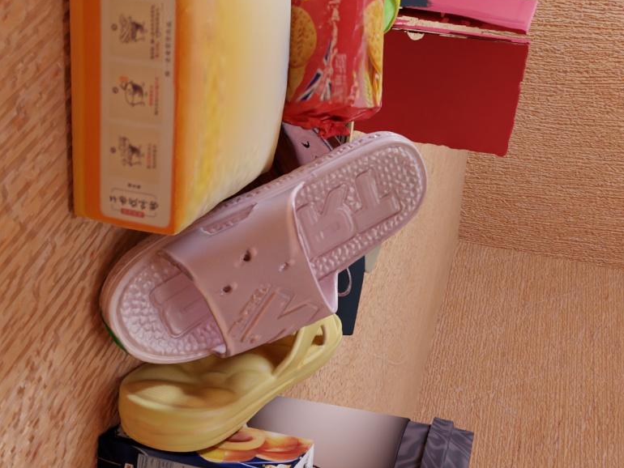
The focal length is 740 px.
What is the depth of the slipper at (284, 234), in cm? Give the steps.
Edges: (112, 337), (427, 186)
Real span parallel to the image plane ≈ 22.2 cm
Apparent span = √((427 - 112)² + (337 - 186)²) = 349 px
Depth = focal length × real span / apparent span = 740 × 22.2 / 349 = 47.1 cm
